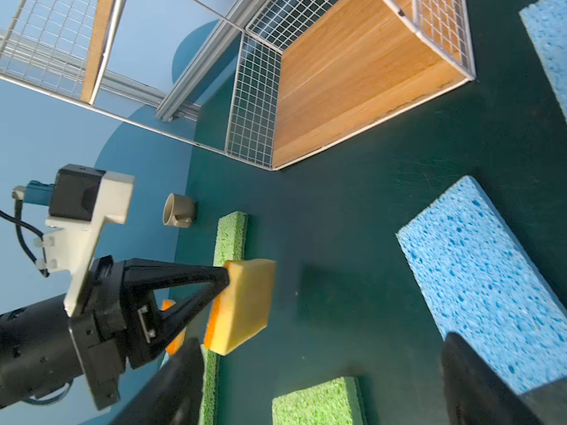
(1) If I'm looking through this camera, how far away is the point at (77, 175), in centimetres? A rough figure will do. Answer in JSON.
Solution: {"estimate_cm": 24}
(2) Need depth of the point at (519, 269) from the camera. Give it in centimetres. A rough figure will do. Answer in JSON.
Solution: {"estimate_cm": 19}
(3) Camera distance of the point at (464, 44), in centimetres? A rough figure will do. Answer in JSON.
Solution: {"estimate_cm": 24}
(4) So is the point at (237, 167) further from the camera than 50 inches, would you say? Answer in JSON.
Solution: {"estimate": false}
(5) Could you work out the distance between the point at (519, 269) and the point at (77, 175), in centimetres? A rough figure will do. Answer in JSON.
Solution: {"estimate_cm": 30}
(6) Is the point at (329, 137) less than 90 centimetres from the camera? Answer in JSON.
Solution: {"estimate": true}
